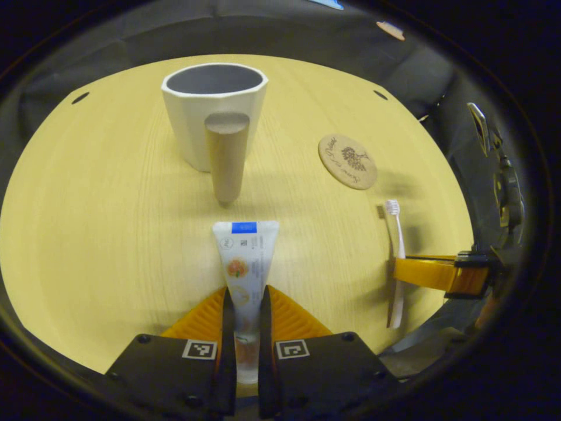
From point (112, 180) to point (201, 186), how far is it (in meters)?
0.11

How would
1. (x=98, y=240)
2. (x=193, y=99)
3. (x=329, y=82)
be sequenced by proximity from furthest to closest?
1. (x=329, y=82)
2. (x=98, y=240)
3. (x=193, y=99)

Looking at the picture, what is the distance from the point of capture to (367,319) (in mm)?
165

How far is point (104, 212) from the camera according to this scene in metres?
0.13

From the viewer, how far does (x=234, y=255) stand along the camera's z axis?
0.14m

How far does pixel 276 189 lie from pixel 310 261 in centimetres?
8.6

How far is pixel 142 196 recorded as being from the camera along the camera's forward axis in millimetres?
146

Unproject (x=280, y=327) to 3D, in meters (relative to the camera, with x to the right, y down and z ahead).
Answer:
(0.004, 0.075, 0.088)

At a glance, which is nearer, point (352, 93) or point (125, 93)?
point (125, 93)

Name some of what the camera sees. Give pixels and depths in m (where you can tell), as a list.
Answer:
- round light wooden desktop (107, 234): 0.121 m
- toothpaste (245, 251): 0.143 m
- toothbrush (401, 248)
- brown handle (226, 158): 0.096 m
- coaster (347, 161): 0.226 m
- white cup (212, 107): 0.095 m

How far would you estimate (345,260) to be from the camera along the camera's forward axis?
181 mm

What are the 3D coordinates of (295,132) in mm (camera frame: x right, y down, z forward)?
(23, -115, 227)

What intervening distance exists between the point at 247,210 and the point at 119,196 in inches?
5.36

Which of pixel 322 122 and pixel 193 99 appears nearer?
pixel 193 99

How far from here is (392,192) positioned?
0.24m

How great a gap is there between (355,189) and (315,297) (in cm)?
14.6

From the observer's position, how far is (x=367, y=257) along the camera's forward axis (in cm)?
19.0

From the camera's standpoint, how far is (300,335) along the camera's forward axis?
0.08 m
